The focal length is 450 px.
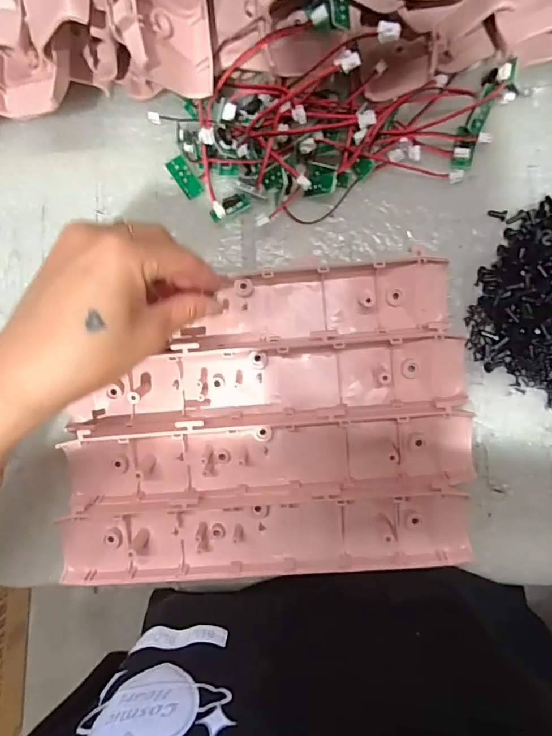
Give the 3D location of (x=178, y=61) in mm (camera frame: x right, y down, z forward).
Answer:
(-55, -171, 252)

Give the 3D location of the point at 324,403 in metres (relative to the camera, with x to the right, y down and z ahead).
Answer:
(0.034, 0.025, 0.317)

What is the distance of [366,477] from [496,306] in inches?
5.80

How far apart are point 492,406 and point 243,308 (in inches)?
7.35

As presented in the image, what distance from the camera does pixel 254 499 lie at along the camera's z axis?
1.014 feet

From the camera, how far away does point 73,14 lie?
0.806 ft

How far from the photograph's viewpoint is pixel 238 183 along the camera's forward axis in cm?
32.6

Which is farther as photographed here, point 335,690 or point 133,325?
point 335,690

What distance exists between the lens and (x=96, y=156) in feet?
1.12

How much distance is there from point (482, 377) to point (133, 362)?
23.3 cm

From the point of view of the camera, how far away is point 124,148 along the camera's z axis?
341 mm

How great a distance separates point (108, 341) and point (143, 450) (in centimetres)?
13.3

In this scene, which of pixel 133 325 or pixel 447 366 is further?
pixel 447 366

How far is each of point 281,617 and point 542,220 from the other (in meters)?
0.33

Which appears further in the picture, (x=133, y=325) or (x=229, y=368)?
(x=229, y=368)

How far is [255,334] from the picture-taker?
1.065 ft

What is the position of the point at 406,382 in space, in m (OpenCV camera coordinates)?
(0.091, 0.010, 0.316)

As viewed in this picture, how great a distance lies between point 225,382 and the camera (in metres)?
0.32

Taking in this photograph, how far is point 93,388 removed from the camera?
0.22 m

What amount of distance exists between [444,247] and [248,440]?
0.20 meters

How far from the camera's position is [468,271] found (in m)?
0.32
